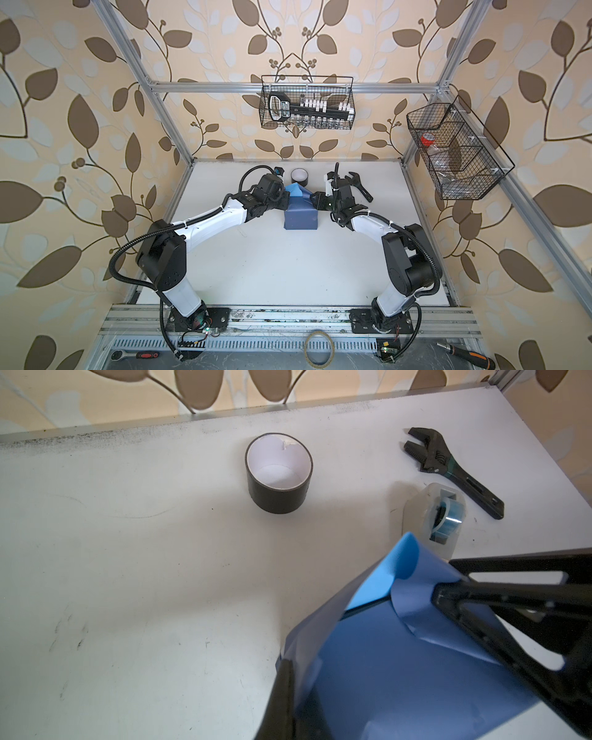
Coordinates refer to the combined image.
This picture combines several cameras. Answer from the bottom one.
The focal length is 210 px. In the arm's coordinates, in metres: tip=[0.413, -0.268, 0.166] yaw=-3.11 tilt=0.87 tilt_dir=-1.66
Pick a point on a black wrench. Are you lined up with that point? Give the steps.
Black wrench: pixel (455, 468)
Going straight down, the gripper lands at: (274, 658)
Offset right in the image ≈ 0.285 m
Offset up in the image ≈ 0.263 m
Image right, in the arm's axes = (cos(yaw), sin(yaw)) = (cos(-3.11), sin(-3.11)) = (-1.000, -0.032)
Image up, in the arm's axes = (-sin(yaw), cos(yaw)) = (0.032, -1.000)
Move = offset right × image right + offset up × image up = 0.285 × (-1.000, -0.032) + 0.263 × (0.032, -1.000) = (-0.277, -0.272) m
New position = tip + move = (0.413, -0.268) + (-0.277, -0.272) = (0.136, -0.540) m
Distance to move = √((-0.277)² + (-0.272)²) = 0.388 m
Lined up (within 0.02 m)? 0.388 ≥ 0.02, so no
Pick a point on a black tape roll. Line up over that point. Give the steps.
Black tape roll: pixel (279, 473)
Going straight down, the gripper lands at: (274, 658)
Offset right in the image ≈ -0.004 m
Offset up in the image ≈ 0.231 m
Image right, in the arm's axes = (cos(yaw), sin(yaw)) = (cos(-3.11), sin(-3.11)) = (-1.000, -0.032)
Image up, in the arm's axes = (-sin(yaw), cos(yaw)) = (0.032, -1.000)
Move = offset right × image right + offset up × image up = -0.004 × (-1.000, -0.032) + 0.231 × (0.032, -1.000) = (0.011, -0.231) m
New position = tip + move = (0.413, -0.268) + (0.011, -0.231) = (0.424, -0.499) m
Distance to move = √(0.011² + (-0.231)²) = 0.231 m
Lined up to begin with (within 0.02 m)? 0.231 ≥ 0.02, so no
